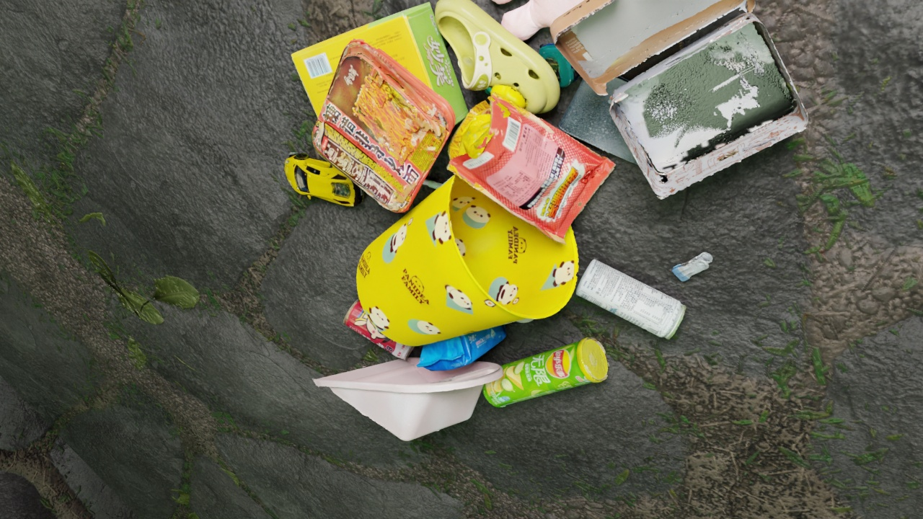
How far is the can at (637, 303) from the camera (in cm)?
94.3
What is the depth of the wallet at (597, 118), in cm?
81.6
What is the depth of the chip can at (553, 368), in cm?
108.9
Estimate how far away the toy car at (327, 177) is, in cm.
107.4
